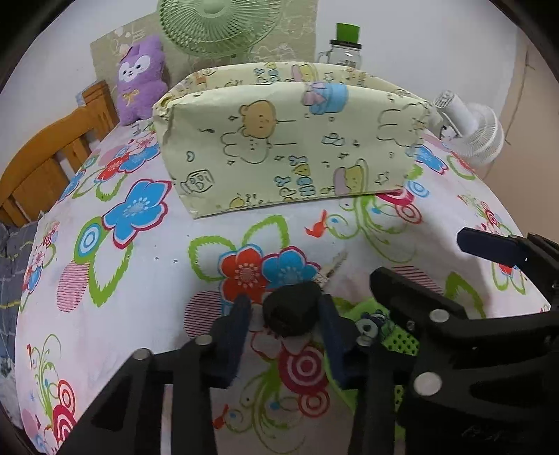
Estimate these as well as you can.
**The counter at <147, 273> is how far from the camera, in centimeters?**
13.8 centimeters.

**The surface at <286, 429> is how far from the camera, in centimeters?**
8.4 centimeters.

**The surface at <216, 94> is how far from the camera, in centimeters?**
8.8 centimeters.

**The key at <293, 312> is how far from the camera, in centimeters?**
11.5 centimeters.

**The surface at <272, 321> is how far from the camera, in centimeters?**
11.7 centimeters.

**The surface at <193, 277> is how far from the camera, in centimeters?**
13.8 centimeters.

